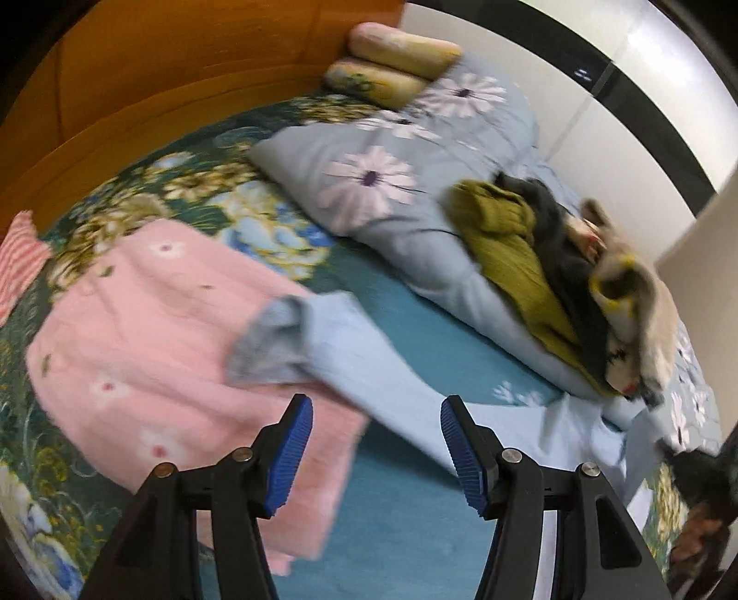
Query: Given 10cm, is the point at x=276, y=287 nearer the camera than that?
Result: No.
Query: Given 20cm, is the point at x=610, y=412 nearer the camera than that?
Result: No.
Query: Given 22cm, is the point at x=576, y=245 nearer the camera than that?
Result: No.
